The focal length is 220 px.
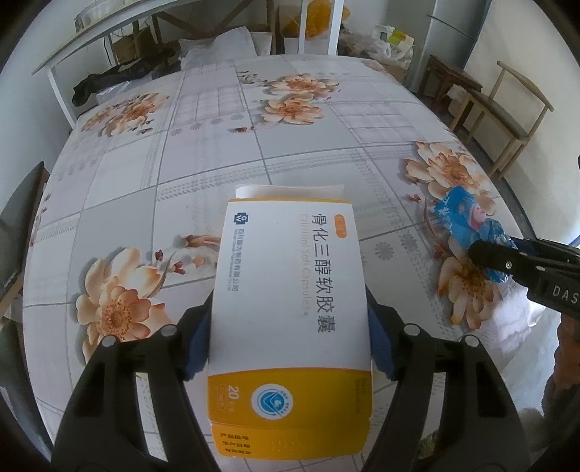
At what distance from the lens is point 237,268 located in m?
0.099

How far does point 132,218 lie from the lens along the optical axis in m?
0.153

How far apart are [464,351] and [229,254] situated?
111 mm

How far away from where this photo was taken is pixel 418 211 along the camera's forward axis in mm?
167

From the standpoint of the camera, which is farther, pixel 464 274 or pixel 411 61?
pixel 411 61

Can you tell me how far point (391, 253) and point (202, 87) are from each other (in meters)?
0.348

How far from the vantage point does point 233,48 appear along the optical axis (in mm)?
849

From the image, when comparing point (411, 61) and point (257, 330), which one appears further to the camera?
point (411, 61)

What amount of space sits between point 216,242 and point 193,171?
78 mm

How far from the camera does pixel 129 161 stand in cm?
18.9

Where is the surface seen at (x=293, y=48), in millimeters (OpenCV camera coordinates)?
(11, -1183, 1089)

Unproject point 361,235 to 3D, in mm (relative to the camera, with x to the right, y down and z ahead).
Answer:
(49, 3, 152)

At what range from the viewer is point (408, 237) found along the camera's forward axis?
0.153 meters

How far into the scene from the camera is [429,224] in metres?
0.160

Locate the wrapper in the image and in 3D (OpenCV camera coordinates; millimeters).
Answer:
(468, 218), at (140, -10, 136)

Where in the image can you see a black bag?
(109, 78)

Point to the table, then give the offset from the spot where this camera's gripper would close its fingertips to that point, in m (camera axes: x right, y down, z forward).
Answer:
(181,163), offset (-0.103, -0.098, 0.055)

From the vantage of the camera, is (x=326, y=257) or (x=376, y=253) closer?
(x=326, y=257)

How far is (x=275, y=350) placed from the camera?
0.080m

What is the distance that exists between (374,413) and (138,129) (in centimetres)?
37.4
